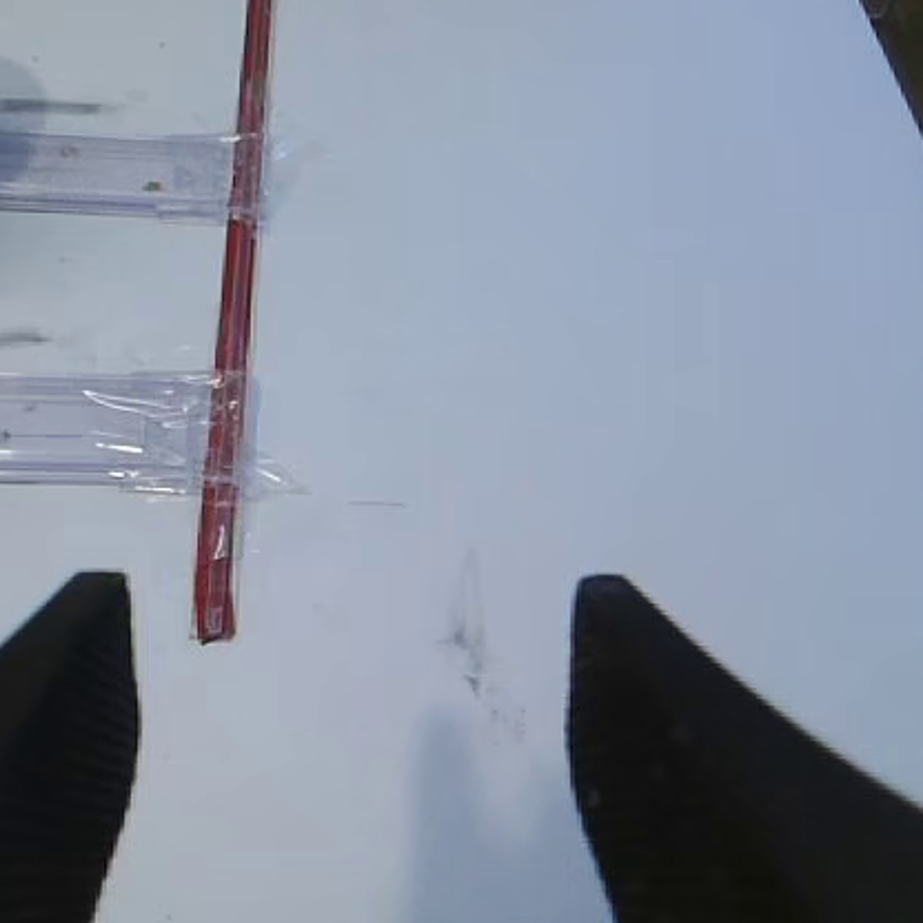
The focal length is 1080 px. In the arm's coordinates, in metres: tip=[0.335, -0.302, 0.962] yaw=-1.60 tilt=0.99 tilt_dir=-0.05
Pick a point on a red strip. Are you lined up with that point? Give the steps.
Red strip: at (236, 278)
Going straight down, the gripper lands at: (322, 905)
Offset right in the image ≈ -0.034 m
Offset up in the image ≈ 0.192 m
Image right, in the arm's axes = (cos(yaw), sin(yaw)) = (cos(-1.60), sin(-1.60)) = (-0.029, -1.000)
Image up, in the arm's axes = (-sin(yaw), cos(yaw)) = (1.000, -0.029)
Move = offset right · image right + offset up · image up = -0.034 · (-0.029, -1.000) + 0.192 · (1.000, -0.029) = (0.193, 0.028) m
Goal = tip + move = (0.335, -0.302) + (0.193, 0.028) = (0.528, -0.274) m
Distance to move = √(0.193² + 0.028²) = 0.195 m
Lined up (within 0.02 m)? 0.195 ≥ 0.02, so no
